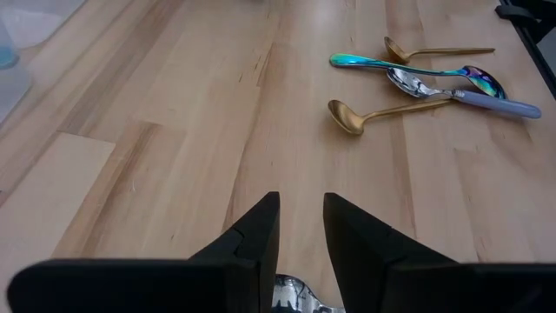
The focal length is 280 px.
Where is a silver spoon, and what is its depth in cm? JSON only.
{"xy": [410, 83], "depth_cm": 28.1}
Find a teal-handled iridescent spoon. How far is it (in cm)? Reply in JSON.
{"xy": [479, 77], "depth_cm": 29.9}
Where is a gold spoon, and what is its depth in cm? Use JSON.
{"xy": [400, 56], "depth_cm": 30.8}
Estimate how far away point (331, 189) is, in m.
0.216
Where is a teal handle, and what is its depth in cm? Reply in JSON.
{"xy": [342, 60], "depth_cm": 29.5}
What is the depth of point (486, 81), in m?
0.299
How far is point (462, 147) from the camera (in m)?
0.263
